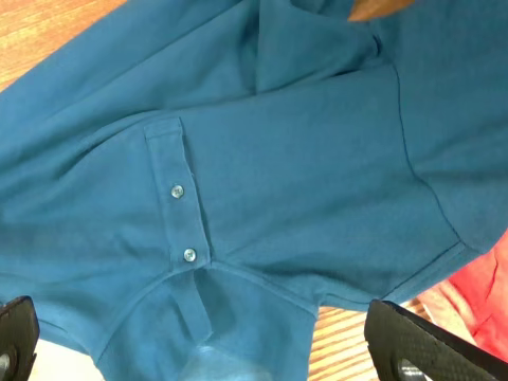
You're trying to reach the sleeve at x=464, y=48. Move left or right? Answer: It's right for the sleeve at x=464, y=48.
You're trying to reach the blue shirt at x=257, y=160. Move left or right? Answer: It's right for the blue shirt at x=257, y=160.
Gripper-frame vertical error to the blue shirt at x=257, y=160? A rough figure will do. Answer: Move the gripper 0.04 meters down.
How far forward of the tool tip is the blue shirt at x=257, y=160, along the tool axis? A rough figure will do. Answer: 0.24 meters from the fingertips.
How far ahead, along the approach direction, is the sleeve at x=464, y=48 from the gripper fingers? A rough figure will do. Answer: Around 0.26 meters forward.
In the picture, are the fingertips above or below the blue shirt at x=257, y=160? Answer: In the picture, the fingertips are below the blue shirt at x=257, y=160.
